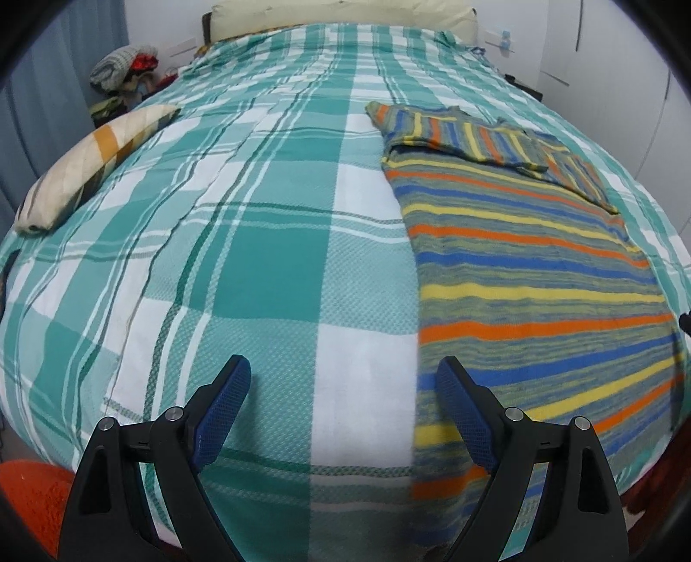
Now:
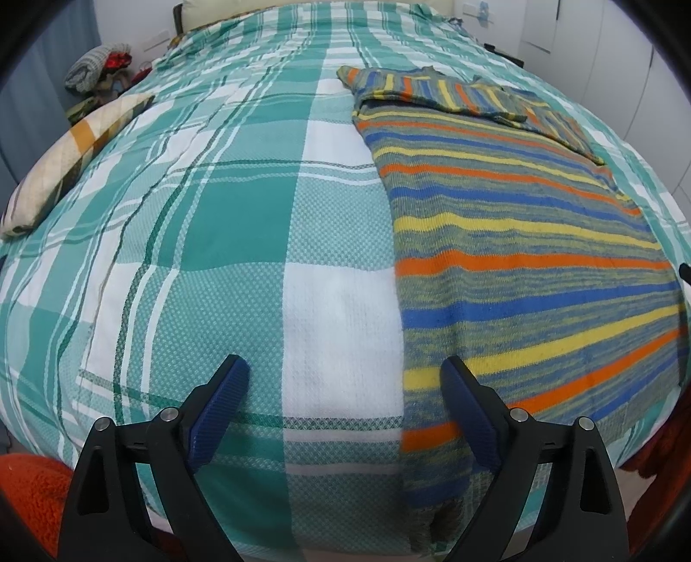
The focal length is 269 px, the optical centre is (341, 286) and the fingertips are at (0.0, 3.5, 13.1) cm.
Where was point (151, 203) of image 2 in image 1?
[180, 238]
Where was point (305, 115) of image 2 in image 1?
[336, 156]
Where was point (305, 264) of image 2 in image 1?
[337, 326]
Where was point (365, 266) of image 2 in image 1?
[391, 330]
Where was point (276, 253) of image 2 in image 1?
[309, 313]
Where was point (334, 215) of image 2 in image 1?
[365, 276]
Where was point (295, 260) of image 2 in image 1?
[327, 322]
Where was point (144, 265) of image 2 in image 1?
[175, 305]
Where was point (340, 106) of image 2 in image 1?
[370, 148]
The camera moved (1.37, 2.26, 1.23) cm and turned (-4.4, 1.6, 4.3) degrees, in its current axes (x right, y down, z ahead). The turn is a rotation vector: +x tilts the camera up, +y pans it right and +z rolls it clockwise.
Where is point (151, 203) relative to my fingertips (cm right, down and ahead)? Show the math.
Match in image 1: (180, 238)
Lens distortion: too large to triangulate
Depth by eye: about 17.1 cm
Right of the camera: about -15.5 cm
Down from the camera: about -6.7 cm
From the fingertips = (right, down, depth) - fingertips = (-15.5, -6.7, 17.1) - (0.0, 3.5, 13.1) = (-15.5, -10.2, 4.0) cm
Would the fingertips close on that exact spot? no
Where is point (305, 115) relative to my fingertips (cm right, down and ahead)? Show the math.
Match in image 1: (336, 156)
Lens distortion: too large to triangulate
Depth by eye: about 23.9 cm
Right of the camera: about -3.7 cm
Down from the camera: about -17.9 cm
From the fingertips = (right, down, depth) - fingertips = (-3.7, -17.9, 23.9) - (0.0, 3.5, 13.1) = (-3.7, -21.4, 10.8) cm
Would the fingertips close on that exact spot? no
